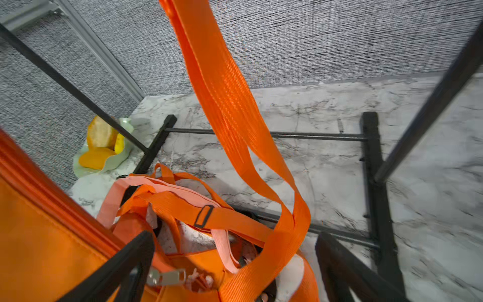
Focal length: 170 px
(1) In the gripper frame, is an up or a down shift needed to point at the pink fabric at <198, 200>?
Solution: down
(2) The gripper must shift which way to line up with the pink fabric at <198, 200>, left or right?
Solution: left
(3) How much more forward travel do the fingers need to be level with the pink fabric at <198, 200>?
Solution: 21.6 centimetres
